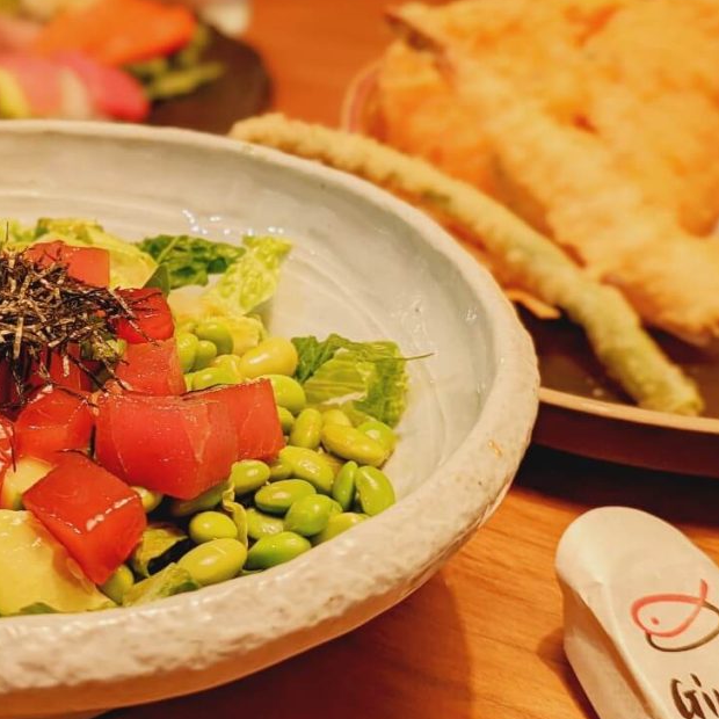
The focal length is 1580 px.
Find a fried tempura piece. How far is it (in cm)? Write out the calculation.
Position in the image: (502, 246)
Edge pixels: (270, 115), (698, 396)
Size in pixels = sqrt((698 - 270)^2 + (396 - 115)^2) = 512 px
Real size: about 14.1 cm
Depth = focal length * real size / size in pixels = 1580 * 14.1 / 512 = 43.5 cm
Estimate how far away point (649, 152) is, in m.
0.483
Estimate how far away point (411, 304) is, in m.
0.371
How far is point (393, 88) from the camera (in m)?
0.517
